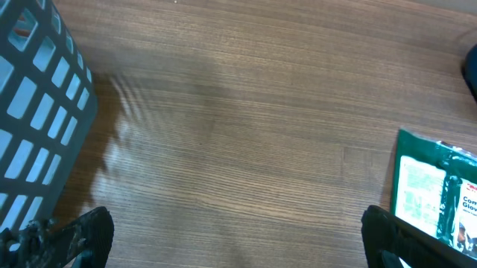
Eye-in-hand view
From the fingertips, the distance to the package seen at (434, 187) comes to 12.4 in.
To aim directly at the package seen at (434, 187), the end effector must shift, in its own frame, down.
